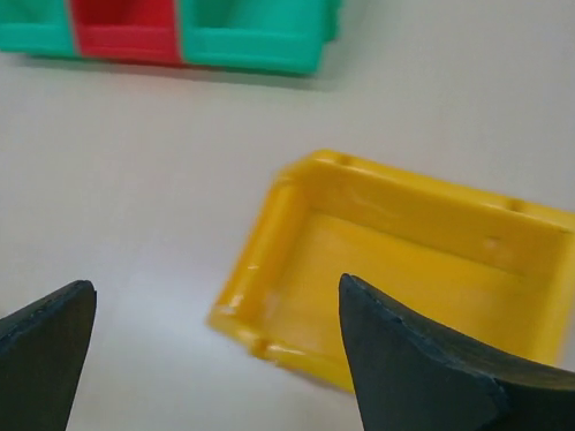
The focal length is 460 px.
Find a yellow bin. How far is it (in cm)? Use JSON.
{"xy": [491, 265], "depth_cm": 28.0}
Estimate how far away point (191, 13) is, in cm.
37.0
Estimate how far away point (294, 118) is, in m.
0.365
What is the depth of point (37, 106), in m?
0.463
